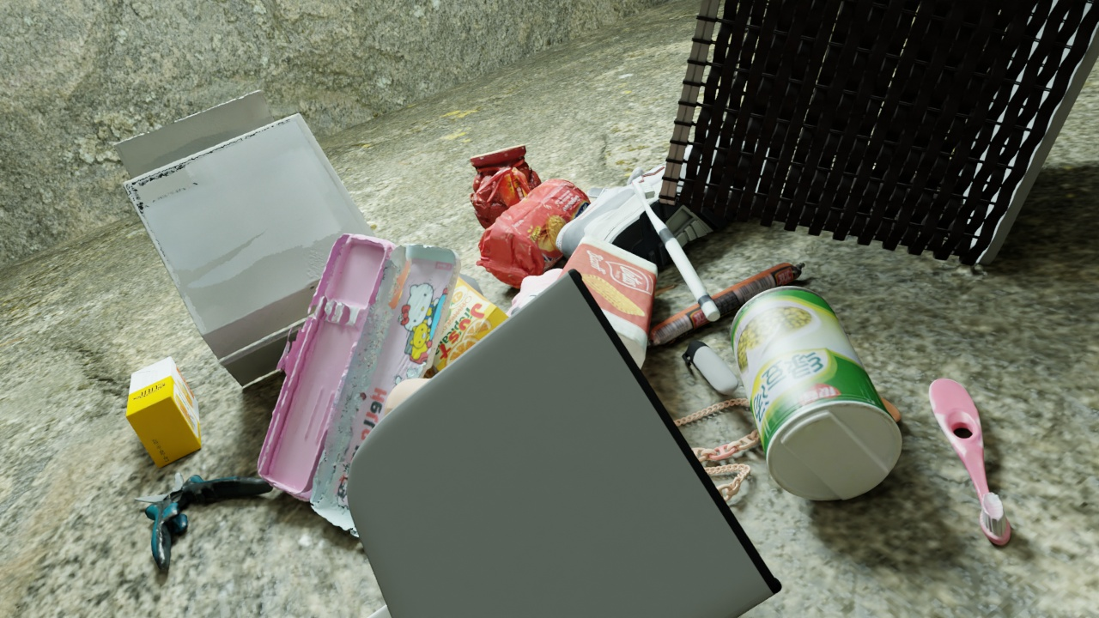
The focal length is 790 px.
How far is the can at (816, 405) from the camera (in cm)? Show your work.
Edges: (756, 295), (857, 496)
True size parallel to the image plane: about 12.9 cm
Size in pixels = sqrt((857 - 756)^2 + (496 - 295)^2) = 225 px
Depth = focal length * true size / size in pixels = 790 * 12.9 / 225 = 45.3 cm
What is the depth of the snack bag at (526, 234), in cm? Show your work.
Edges: (492, 274), (580, 189)
True size parallel to the image plane: about 13.4 cm
Size in pixels = sqrt((580 - 492)^2 + (274 - 189)^2) = 122 px
Depth = focal length * true size / size in pixels = 790 * 13.4 / 122 = 86.8 cm
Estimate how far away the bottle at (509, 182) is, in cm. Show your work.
Edges: (471, 203), (537, 173)
True size parallel to the image plane: about 8.8 cm
Size in pixels = sqrt((537 - 471)^2 + (203 - 173)^2) = 72 px
Depth = focal length * true size / size in pixels = 790 * 8.8 / 72 = 96.6 cm
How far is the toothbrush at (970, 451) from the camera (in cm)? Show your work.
Edges: (941, 378), (1009, 540)
True size parallel to the image plane: about 9.2 cm
Size in pixels = sqrt((1009 - 941)^2 + (540 - 378)^2) = 176 px
Depth = focal length * true size / size in pixels = 790 * 9.2 / 176 = 41.3 cm
